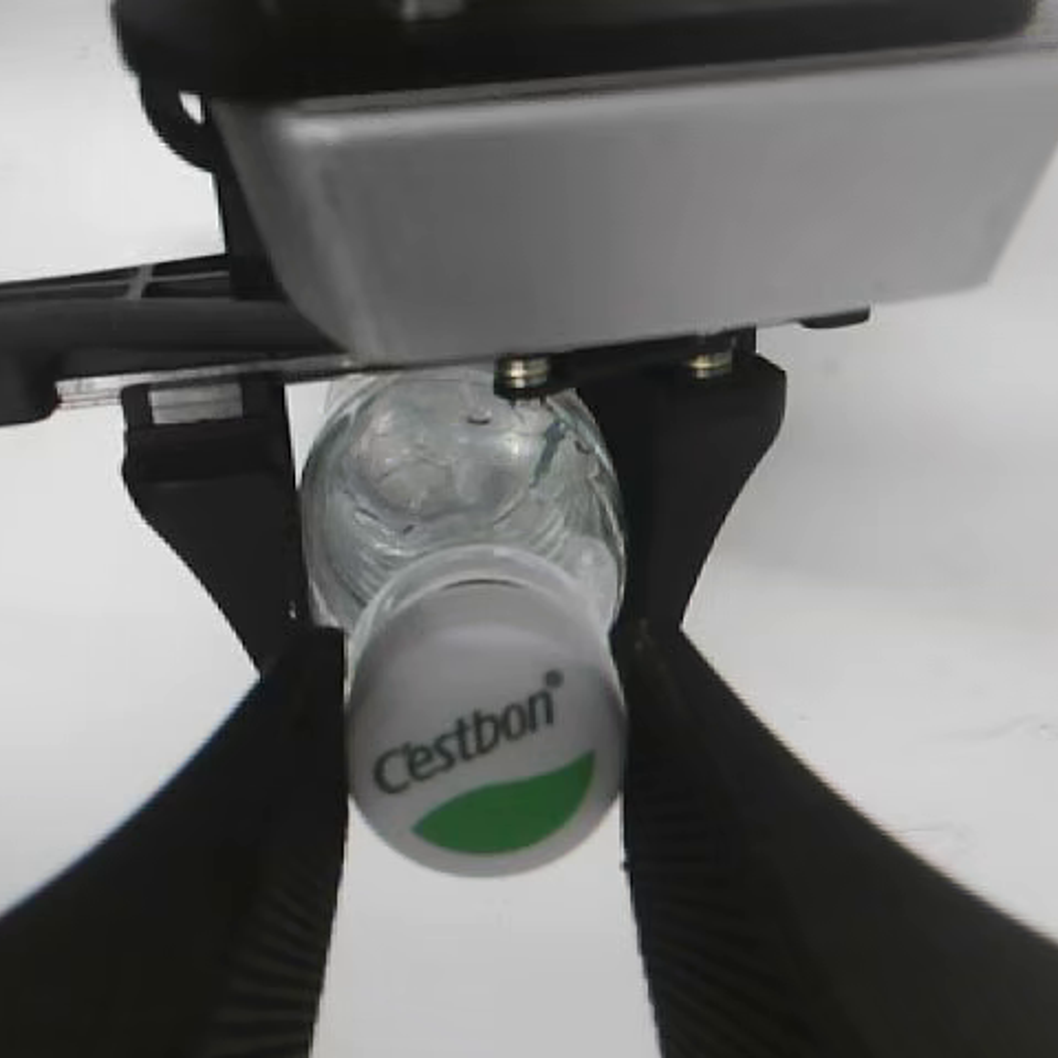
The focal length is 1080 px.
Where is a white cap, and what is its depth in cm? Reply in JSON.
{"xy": [486, 721], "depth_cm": 11.6}
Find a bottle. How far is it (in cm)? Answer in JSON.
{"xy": [461, 508], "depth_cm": 16.9}
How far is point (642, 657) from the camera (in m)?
0.11
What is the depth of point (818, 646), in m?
0.31
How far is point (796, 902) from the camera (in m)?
0.07
